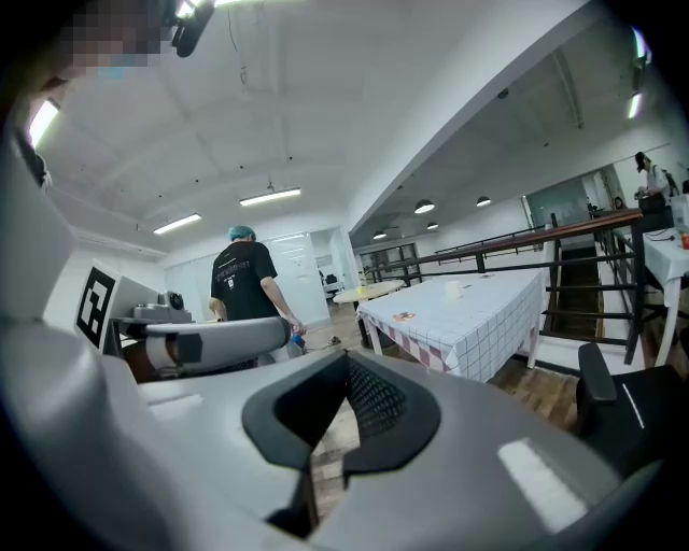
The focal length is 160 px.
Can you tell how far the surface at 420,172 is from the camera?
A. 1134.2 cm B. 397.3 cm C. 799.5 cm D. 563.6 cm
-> B.
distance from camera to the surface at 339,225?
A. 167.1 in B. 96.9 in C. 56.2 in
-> A.
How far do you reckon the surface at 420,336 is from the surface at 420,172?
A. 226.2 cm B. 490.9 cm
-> B.
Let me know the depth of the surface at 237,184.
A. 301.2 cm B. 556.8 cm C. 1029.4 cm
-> A.
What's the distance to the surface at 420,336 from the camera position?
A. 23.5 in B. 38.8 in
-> A.
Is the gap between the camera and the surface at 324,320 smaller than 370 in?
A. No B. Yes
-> B.
